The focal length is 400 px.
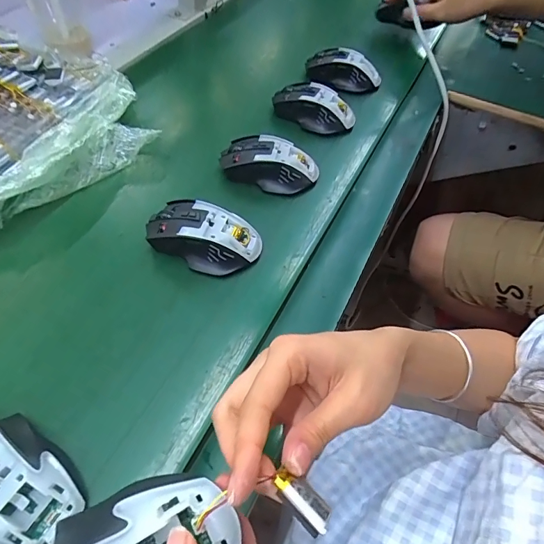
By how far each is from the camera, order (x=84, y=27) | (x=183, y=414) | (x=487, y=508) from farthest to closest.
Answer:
(x=84, y=27) > (x=183, y=414) > (x=487, y=508)

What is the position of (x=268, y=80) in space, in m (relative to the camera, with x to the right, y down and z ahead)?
(-0.007, -0.429, 0.902)

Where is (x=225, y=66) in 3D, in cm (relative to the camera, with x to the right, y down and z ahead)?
(-10.0, -43.6, 85.4)

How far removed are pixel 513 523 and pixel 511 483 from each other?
0.069 feet

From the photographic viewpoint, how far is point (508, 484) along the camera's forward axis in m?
0.24

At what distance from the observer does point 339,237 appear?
1.449 feet

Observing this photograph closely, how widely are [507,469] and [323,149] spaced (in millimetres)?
400

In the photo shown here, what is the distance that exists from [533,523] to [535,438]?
45mm

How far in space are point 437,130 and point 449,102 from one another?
5.2 centimetres

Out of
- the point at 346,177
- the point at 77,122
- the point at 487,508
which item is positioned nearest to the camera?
the point at 487,508

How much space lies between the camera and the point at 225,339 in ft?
1.19

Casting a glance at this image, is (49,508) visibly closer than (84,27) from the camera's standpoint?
Yes

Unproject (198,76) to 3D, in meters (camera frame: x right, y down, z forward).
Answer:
(-0.156, -0.415, 0.858)

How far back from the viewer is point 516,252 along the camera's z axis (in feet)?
2.22

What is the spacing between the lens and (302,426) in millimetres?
209

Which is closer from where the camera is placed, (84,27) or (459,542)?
(459,542)

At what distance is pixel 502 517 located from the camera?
0.745 feet

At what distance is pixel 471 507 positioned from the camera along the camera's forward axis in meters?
0.27

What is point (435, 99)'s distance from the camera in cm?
59.8

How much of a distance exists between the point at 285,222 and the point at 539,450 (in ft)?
0.99

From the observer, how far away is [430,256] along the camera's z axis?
0.71 metres

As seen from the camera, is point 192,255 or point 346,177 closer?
point 192,255

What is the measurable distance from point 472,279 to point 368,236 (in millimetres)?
337
